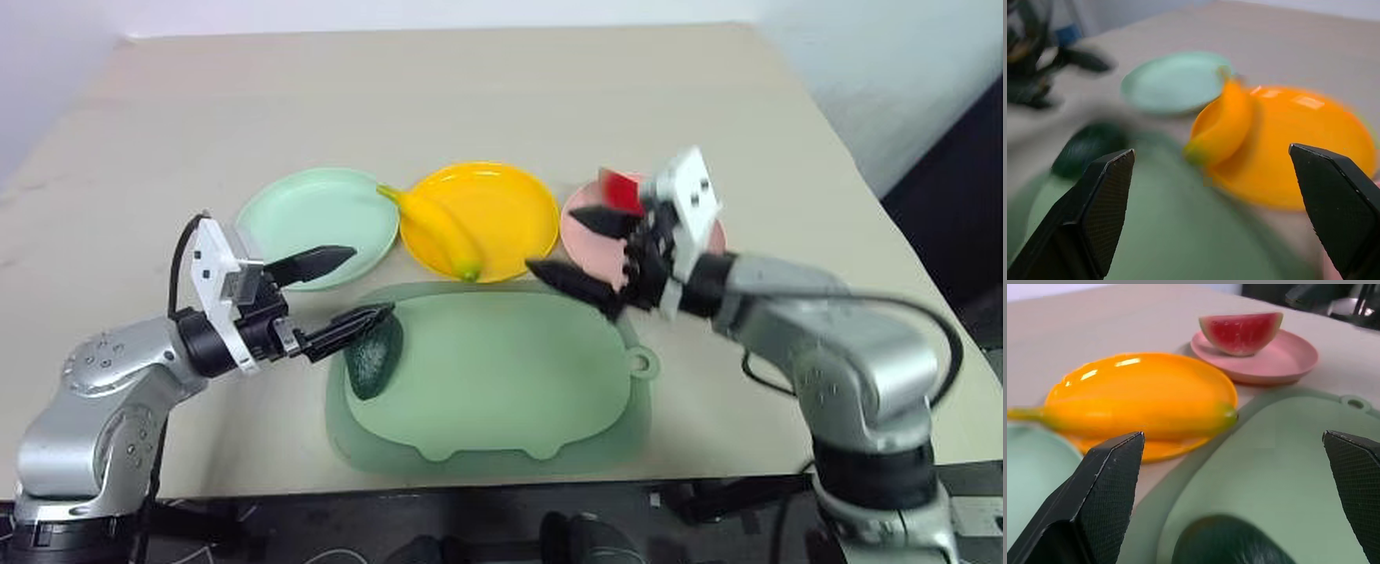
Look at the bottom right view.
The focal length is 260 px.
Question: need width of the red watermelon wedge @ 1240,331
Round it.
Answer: Approximately 2 in.

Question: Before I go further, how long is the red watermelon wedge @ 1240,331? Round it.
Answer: Approximately 4 in.

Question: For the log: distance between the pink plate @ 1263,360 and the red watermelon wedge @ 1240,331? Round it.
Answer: Approximately 2 in.

